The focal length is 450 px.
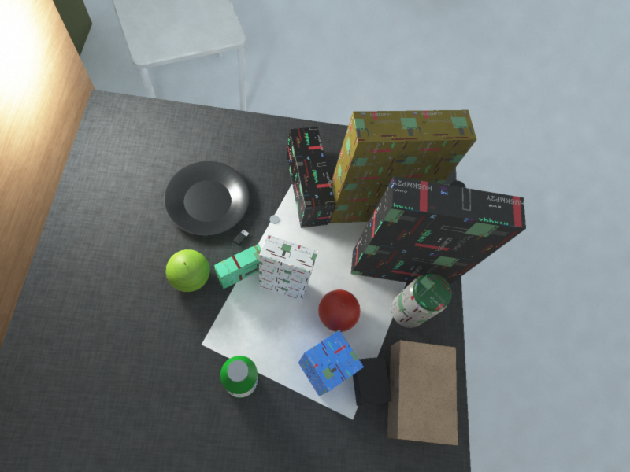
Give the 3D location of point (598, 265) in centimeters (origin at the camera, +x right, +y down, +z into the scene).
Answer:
(129.8, 13.5, 207.3)

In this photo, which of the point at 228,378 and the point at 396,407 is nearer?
the point at 228,378

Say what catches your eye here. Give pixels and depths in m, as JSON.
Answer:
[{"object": "box", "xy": [423, 393], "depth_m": 0.774}]

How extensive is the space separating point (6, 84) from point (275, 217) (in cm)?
50.4

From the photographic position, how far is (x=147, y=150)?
0.966 m

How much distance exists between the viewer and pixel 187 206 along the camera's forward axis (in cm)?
92.3

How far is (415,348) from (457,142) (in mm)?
362

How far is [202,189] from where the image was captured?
0.942 m

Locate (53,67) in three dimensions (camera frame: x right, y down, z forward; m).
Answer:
(-0.486, -0.314, 0.840)

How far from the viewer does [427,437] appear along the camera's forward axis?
74.7 cm

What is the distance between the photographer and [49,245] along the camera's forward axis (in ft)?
2.829

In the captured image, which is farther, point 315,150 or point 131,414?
point 315,150

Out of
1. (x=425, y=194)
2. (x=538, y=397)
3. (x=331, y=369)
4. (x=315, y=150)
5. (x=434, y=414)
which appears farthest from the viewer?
(x=538, y=397)

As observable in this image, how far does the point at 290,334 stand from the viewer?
2.790 ft

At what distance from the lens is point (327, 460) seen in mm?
775

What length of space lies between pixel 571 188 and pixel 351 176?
6.192ft

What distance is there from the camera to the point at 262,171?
98.0 centimetres

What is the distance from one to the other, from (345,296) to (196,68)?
1.823m
